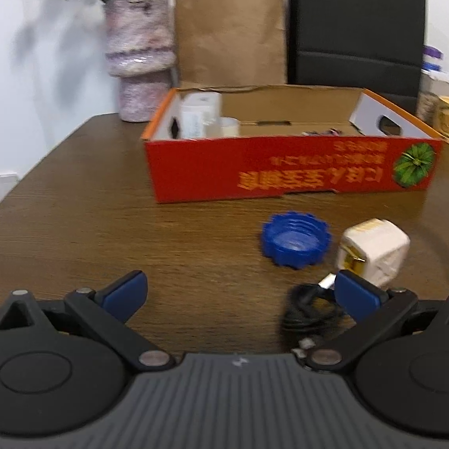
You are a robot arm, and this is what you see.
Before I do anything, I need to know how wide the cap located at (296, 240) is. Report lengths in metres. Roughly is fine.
0.05
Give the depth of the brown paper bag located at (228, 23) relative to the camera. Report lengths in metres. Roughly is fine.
0.46
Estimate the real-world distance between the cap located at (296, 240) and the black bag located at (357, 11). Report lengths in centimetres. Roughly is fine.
43
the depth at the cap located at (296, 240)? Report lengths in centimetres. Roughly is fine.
23
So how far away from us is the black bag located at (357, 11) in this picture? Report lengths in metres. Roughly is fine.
0.40
